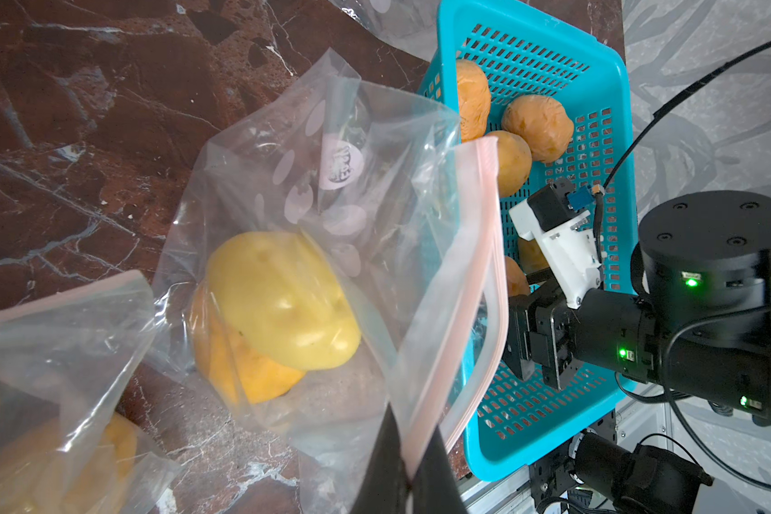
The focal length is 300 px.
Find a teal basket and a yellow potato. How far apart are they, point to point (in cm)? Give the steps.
Teal basket: pixel (536, 56), depth ≈ 30.0 cm
Yellow potato: pixel (534, 118), depth ≈ 33.8 cm
Difference across the image ≈ 4.5 cm
Depth difference = 33.8 − 30.0 = 3.8 cm
Total distance = √(difference across the image² + depth difference²) = √(4.5² + 3.8²) = 5.9 cm
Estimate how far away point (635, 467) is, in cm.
36.2
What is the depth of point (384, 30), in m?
0.299
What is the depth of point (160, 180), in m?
0.215
